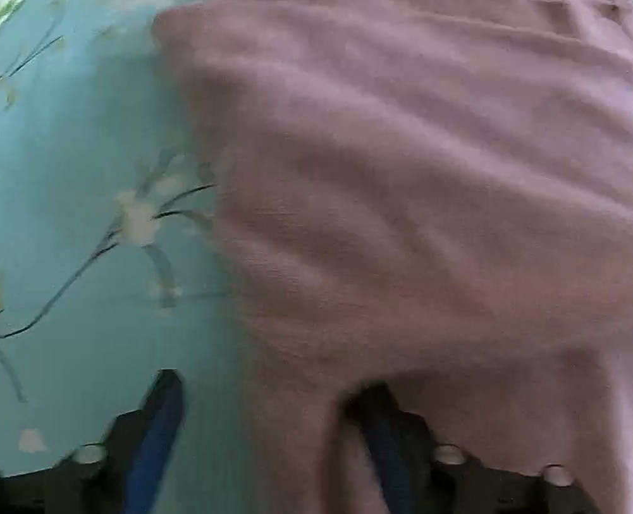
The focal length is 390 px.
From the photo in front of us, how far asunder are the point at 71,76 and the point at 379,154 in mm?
181

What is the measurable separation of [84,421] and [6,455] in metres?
0.05

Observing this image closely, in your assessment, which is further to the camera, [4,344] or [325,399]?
[4,344]

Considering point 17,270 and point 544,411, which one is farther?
point 17,270

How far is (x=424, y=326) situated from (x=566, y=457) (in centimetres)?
7.5

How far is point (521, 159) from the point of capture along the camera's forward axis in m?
0.13

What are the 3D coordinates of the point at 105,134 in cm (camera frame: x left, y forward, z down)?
(9.9, 15.9, -6.0)

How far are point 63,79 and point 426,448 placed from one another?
0.24 m

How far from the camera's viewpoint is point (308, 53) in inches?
5.56

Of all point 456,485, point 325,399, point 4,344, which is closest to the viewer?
point 456,485

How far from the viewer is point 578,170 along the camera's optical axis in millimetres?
130

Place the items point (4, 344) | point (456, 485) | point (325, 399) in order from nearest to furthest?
point (456, 485) < point (325, 399) < point (4, 344)

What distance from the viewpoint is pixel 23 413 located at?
12.1 centimetres

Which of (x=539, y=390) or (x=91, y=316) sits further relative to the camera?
(x=91, y=316)

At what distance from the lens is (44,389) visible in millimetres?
125

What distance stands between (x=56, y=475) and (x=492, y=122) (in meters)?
0.17

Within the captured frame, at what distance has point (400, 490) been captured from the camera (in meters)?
0.07

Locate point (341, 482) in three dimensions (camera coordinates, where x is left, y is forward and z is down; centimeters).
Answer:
(-0.9, 10.2, 6.6)

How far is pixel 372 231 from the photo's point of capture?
4.50 inches

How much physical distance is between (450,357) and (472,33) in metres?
0.15

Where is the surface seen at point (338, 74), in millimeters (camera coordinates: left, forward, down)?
(-10, 138, -70)

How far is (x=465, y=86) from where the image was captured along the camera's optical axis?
14.2 cm

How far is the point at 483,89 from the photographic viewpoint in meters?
0.14
